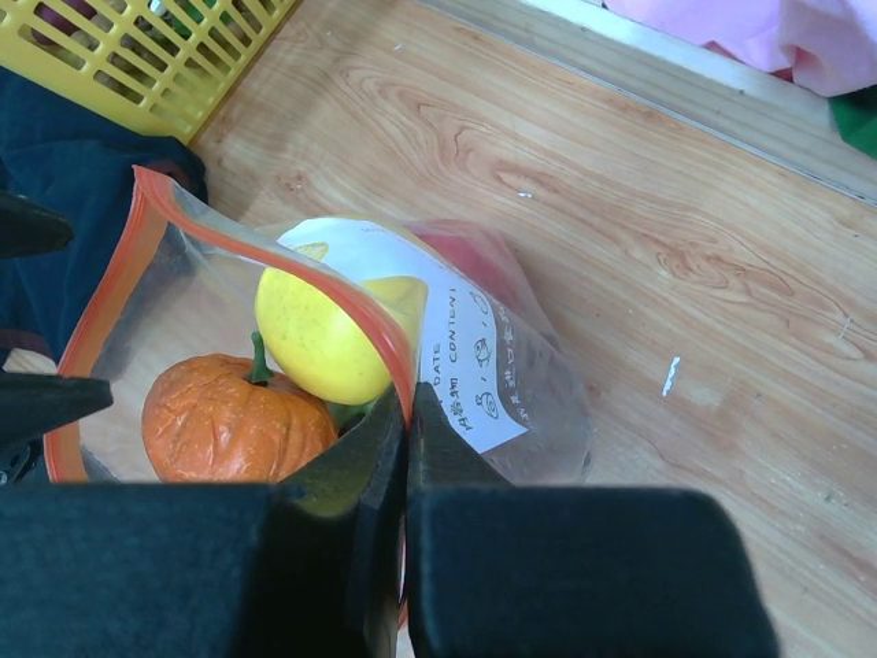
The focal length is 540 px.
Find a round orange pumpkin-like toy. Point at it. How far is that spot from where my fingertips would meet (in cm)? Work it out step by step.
Where the fingertips would meet: at (411, 395), depth ≈ 14.9 cm
Round orange pumpkin-like toy: at (226, 418), depth ≈ 19.7 cm
Forward = object depth - fingertip depth = 19.7 - 14.9 = 4.8 cm
Right of the fingertips ≈ -7.1 cm
Down from the fingertips ≈ 1.5 cm
Distance = √(forward² + right² + down²) = √(4.8² + (-7.1)² + 1.5²) = 8.7 cm
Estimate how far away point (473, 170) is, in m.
0.39
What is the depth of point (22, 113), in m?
0.42
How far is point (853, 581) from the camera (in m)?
0.29
